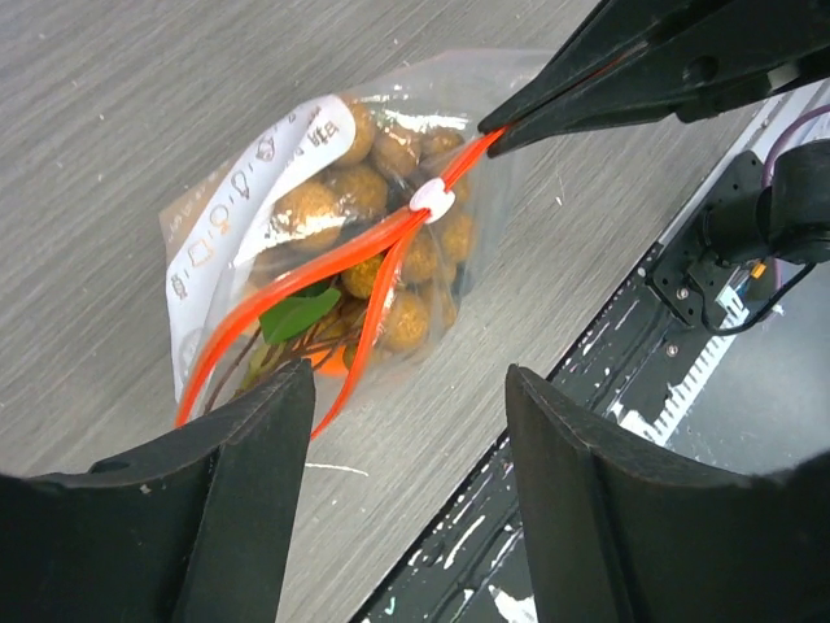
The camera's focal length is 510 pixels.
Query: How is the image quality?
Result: Well lit but slightly soft
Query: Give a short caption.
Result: Robot grippers handling a clear bag
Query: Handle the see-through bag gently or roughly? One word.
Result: Gently
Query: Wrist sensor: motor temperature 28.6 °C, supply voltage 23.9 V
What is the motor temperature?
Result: The motor temperature is 28.6 °C.
Query: Tell me the distance between the camera and the green leaf near (300,317). In millimeters, please. A rough figure will do. Don't use digits.
Result: two hundred millimetres
